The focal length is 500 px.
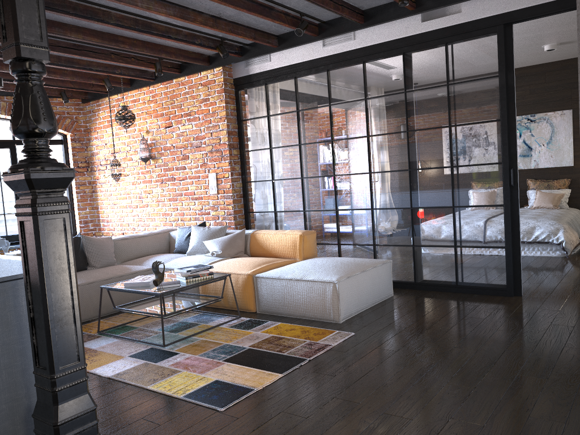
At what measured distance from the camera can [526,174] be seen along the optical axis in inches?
322

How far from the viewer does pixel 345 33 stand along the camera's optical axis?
16.2ft

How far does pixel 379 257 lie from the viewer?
521 cm

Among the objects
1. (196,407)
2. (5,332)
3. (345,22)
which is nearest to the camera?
(5,332)

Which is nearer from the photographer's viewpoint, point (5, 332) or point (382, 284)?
point (5, 332)

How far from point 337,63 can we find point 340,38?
0.28 meters

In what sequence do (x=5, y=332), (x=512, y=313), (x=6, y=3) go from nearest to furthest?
(x=6, y=3), (x=5, y=332), (x=512, y=313)

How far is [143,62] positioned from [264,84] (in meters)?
1.44

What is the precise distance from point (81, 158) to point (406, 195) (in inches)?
204

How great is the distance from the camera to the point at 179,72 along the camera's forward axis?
629 centimetres

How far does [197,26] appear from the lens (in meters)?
4.90

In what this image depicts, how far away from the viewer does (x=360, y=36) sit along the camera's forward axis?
16.6 feet

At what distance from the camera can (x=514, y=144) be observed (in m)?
4.37

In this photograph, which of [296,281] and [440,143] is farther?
[440,143]

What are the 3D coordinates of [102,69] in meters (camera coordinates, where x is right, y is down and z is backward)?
(-2.24, -1.81, -5.99)

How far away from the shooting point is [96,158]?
7648 mm

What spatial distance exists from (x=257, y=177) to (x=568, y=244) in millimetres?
3869

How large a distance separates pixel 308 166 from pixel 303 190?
0.27m

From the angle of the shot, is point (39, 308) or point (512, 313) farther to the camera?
point (512, 313)

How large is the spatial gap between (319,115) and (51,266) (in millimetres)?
3959

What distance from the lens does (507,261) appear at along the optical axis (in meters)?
4.45

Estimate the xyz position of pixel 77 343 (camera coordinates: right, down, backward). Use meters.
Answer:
(-0.85, 0.49, -2.02)

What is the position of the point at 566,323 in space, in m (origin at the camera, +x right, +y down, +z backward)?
(2.00, 0.74, -3.63)
